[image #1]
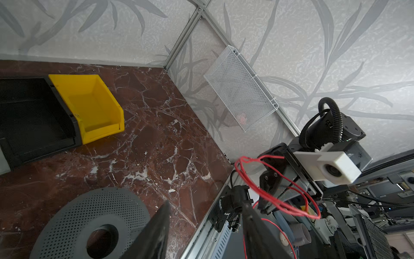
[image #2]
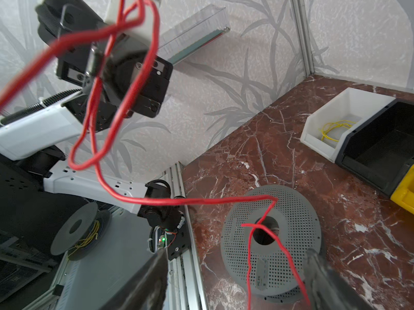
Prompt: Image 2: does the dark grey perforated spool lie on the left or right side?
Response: Right.

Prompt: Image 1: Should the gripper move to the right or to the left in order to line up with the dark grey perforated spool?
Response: Left.

